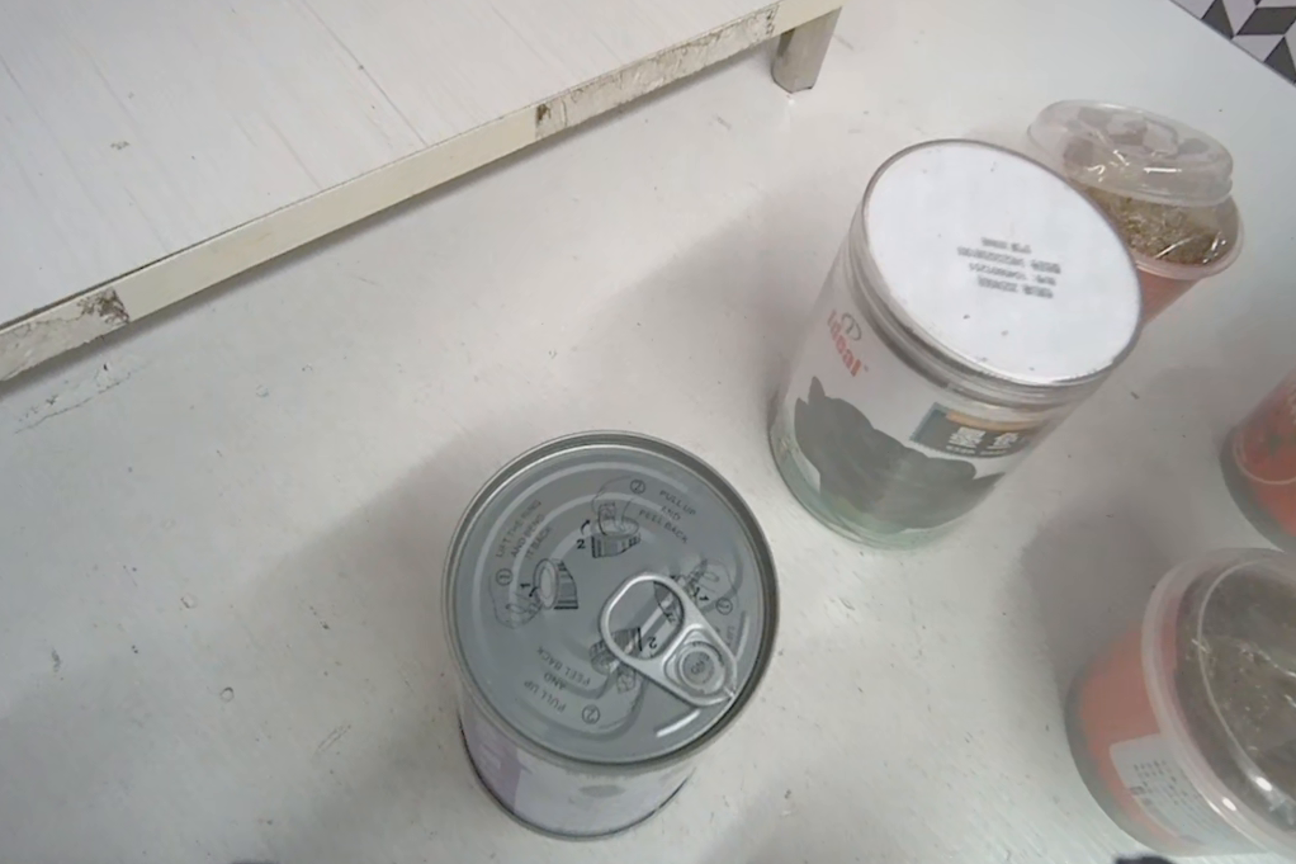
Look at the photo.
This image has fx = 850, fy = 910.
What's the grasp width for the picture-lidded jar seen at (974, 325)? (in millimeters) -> 73 millimeters
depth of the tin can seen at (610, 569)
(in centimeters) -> 19.1 centimeters
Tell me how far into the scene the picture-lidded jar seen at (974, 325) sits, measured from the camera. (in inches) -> 8.8 inches
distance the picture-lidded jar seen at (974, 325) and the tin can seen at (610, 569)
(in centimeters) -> 11.3 centimeters
